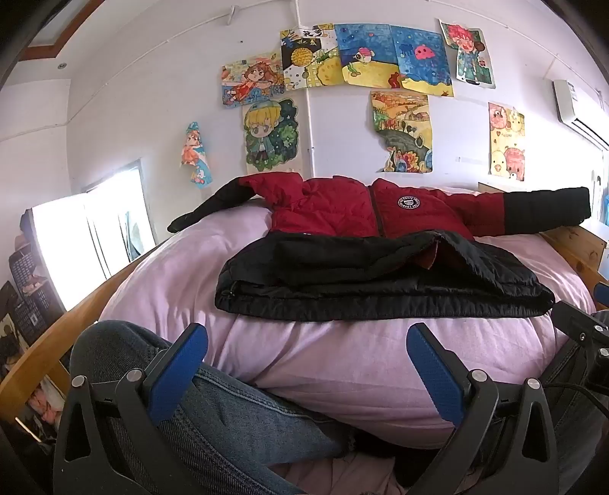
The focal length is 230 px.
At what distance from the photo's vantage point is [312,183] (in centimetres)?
68.0

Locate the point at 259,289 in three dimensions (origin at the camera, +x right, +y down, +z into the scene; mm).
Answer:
(-53, 40, 271)

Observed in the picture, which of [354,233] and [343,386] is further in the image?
[354,233]

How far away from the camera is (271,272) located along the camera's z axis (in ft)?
0.938

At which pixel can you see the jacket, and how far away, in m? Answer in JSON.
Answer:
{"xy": [381, 259], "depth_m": 0.247}

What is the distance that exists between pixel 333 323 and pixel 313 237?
121mm

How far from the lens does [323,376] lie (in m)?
0.215

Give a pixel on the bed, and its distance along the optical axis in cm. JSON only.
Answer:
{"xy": [343, 366], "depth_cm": 21.7}

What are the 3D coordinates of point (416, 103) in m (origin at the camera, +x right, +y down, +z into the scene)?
(0.463, -0.627, 0.724)

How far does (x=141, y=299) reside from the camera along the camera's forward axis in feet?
0.908

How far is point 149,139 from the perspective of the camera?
3.083 feet

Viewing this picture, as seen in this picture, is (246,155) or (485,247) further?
(246,155)

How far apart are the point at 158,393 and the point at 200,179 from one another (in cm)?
93.3

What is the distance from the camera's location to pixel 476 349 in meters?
0.197

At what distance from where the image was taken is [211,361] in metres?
0.236

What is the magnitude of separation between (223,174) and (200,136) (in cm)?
22.0

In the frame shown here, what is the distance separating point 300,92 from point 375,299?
0.896 metres

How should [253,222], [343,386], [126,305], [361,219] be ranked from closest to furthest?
[343,386] < [126,305] < [253,222] < [361,219]

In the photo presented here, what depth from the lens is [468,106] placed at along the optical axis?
66.8 centimetres
